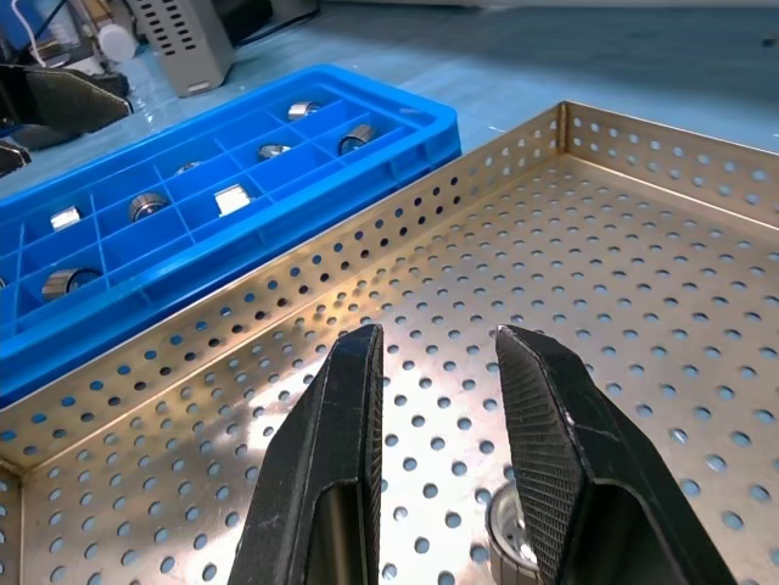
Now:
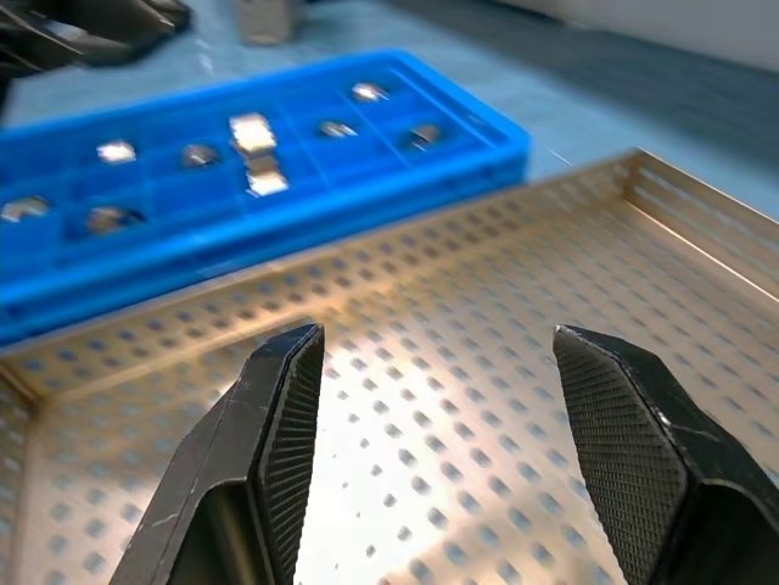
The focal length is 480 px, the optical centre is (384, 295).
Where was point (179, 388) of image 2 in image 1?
[160, 426]
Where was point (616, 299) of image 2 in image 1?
[571, 245]
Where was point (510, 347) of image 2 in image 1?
[478, 315]
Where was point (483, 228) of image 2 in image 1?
[430, 209]
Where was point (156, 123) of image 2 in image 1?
[101, 184]
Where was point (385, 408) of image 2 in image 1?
hidden
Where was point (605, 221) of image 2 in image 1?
[548, 176]
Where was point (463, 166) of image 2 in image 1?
[396, 153]
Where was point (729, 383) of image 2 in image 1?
[693, 297]
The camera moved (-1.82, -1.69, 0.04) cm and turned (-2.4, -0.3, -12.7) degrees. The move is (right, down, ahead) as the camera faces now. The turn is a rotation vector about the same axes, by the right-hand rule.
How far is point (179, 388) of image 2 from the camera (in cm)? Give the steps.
In image 1: (160, 426)
Lens distortion: small
Without the rotation = (160, 426) rotated by (2.4, 0.3, 12.7) degrees = (144, 353)
Parallax in x = 144 - 179 = -35 px
Pixels from centre = 144 - 384 = -240 px
Depth = (focal length × move right - pixels from centre × move ahead) / parallax = (480 × (-1.82) - (-240) × 0.04) / (-35) = (-873.6 - (-9.6)) / (-35) = -864 / (-35) = 24.7 cm
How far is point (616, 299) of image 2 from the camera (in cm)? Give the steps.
In image 1: (571, 245)
Lens distortion: small
Without the rotation = (571, 245) rotated by (2.4, 0.3, 12.7) degrees = (583, 268)
Parallax in x = 583 - 616 = -33 px
Pixels from centre = 583 - 384 = 199 px
Depth = (focal length × move right - pixels from centre × move ahead) / parallax = (480 × (-1.82) - 199 × 0.04) / (-33) = (-873.6 - 7.96) / (-33) = -881.56 / (-33) = 26.7 cm
